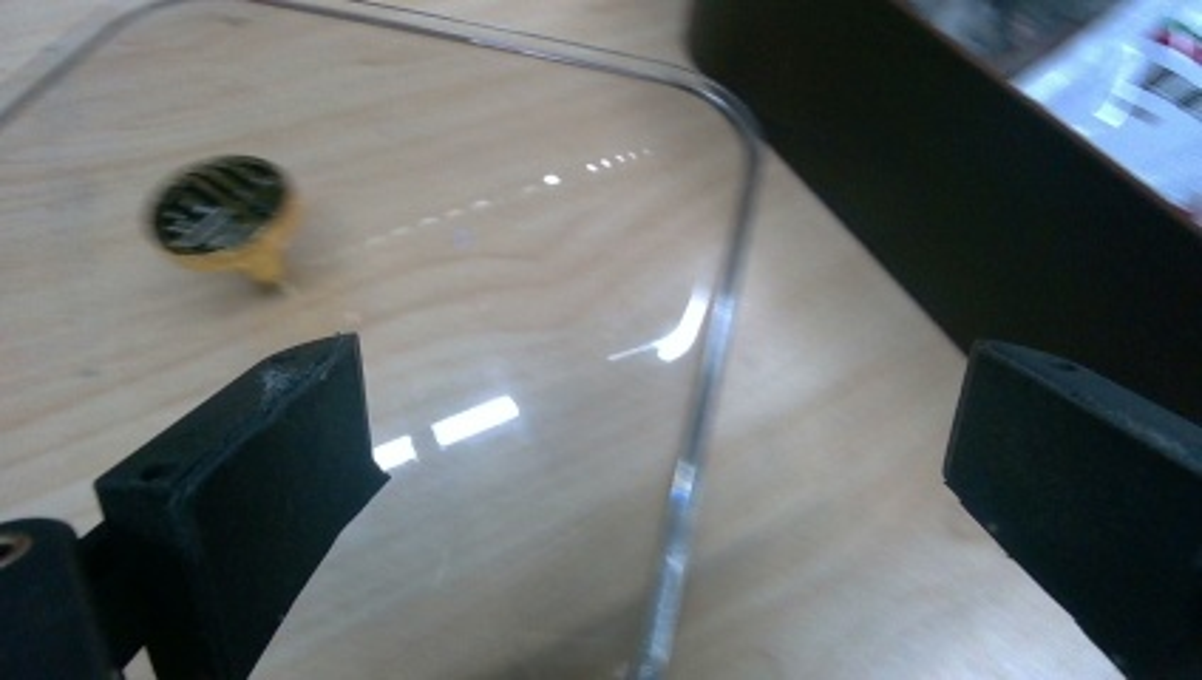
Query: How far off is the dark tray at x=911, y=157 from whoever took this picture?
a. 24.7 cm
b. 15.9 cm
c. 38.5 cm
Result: b
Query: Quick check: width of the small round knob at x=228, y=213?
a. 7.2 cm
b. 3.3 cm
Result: b
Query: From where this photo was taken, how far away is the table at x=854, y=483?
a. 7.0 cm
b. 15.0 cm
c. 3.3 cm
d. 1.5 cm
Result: b
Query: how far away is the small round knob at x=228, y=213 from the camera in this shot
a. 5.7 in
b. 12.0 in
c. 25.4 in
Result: a
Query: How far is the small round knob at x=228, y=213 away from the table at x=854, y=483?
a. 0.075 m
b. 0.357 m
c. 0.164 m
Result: c
